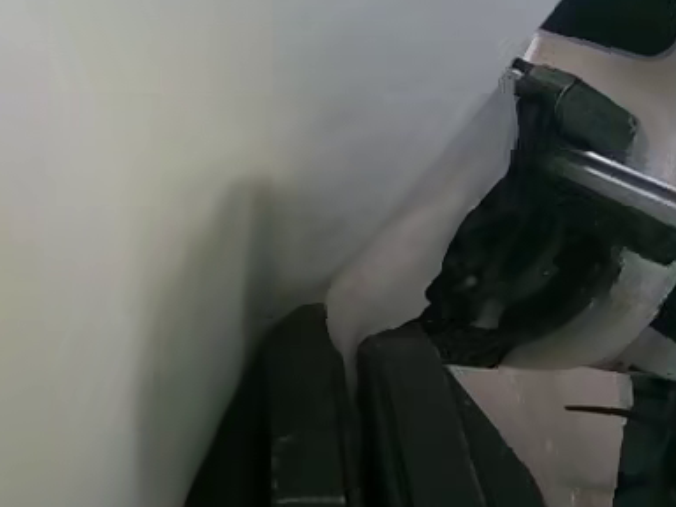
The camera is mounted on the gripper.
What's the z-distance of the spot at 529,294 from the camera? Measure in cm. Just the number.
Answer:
14.0
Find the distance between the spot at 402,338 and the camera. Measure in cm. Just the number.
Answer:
7.6
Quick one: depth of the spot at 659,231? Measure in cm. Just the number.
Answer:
11.2
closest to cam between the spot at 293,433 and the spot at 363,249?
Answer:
spot at 293,433
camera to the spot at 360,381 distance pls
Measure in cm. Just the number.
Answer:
7.5
